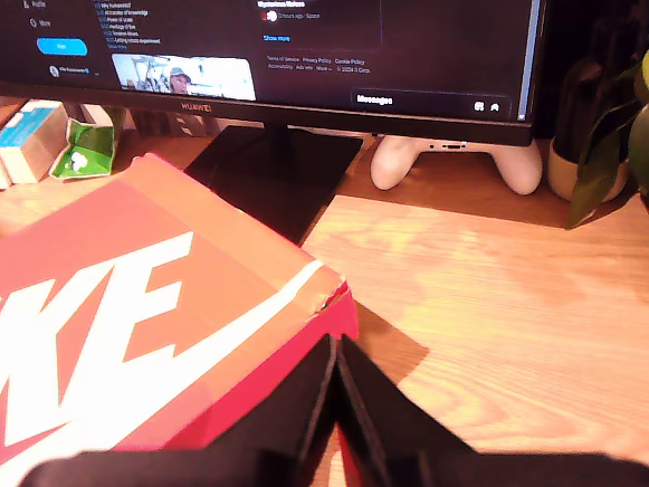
Input: What distance separates the white game controller at pixel column 392, row 163 from the point at column 155, row 227 in cm? Digits only.
Output: 24.8
Input: Estimate the distance between the camera and the lid at pixel column 108, row 318. Answer in cm. Digits only.
Output: 28.3
Input: Which of the white game controller at pixel column 392, row 163 and the point at column 155, row 227 is at the front, depth-wise?
Output: point at column 155, row 227
